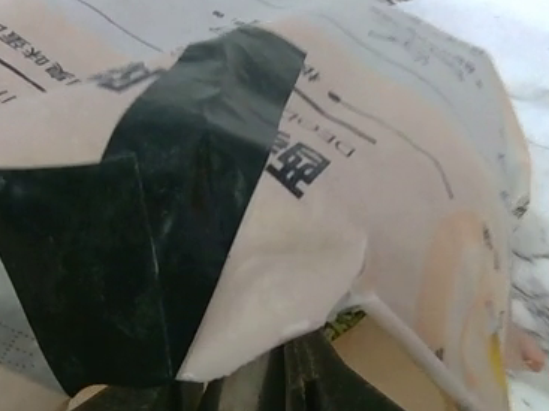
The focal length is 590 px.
Judge whether the spot at pixel x=373, y=404 lies more than 200 millimeters away from the camera. no
Am I right that the spot at pixel x=42, y=199 is closer to the camera than the spot at pixel x=525, y=81, or not? yes
Length of the straight line joining the spot at pixel x=80, y=56 and the spot at pixel x=313, y=404? ~94 millimeters
Camera distance of the spot at pixel x=62, y=372? ~106 millimeters
How far away from the viewer does the spot at pixel x=313, y=404 sit? ~88 millimeters
Which one is more in the foreground, the spot at pixel x=71, y=363 or the spot at pixel x=80, y=56? the spot at pixel x=71, y=363
